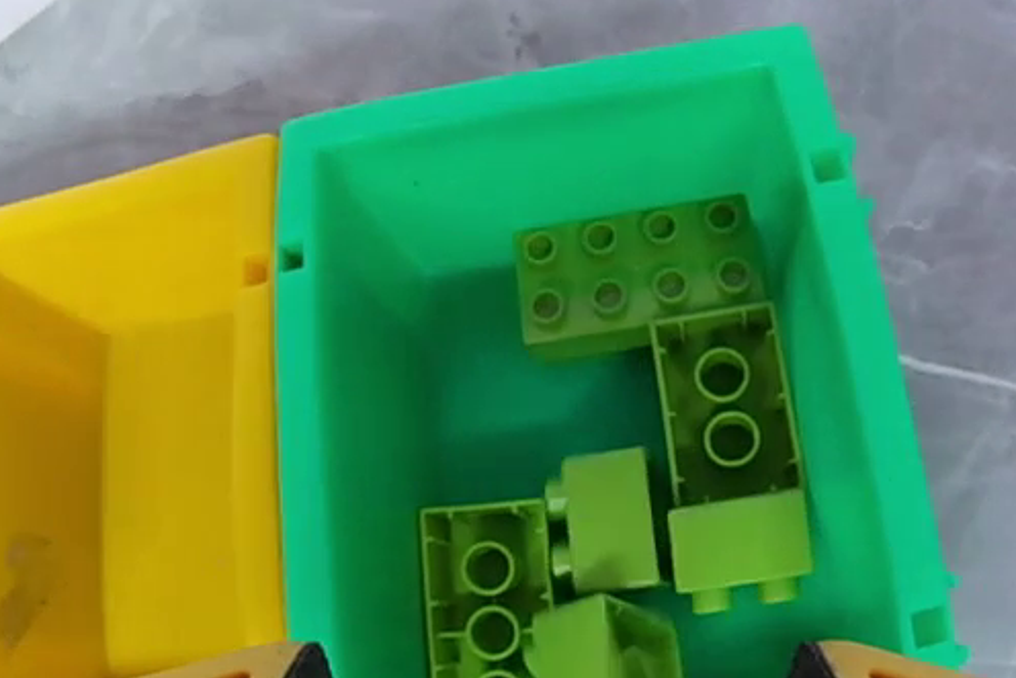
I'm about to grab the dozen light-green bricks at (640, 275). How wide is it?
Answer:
3.5 cm.
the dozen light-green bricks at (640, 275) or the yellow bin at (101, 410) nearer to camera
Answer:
The dozen light-green bricks.
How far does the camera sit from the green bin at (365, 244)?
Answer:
20.4 cm.
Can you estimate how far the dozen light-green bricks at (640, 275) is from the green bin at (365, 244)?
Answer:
6.9 cm.
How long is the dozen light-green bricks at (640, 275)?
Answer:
6.2 cm.
